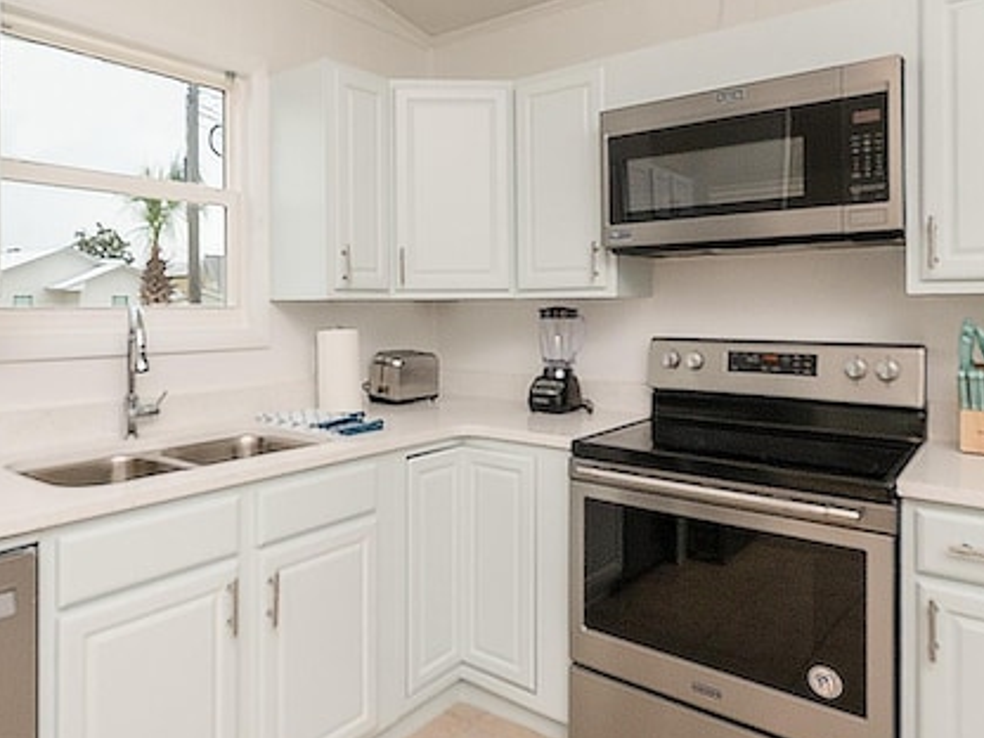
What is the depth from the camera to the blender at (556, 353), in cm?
285.5
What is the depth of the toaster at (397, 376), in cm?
296.5
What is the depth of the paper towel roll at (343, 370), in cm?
272.5
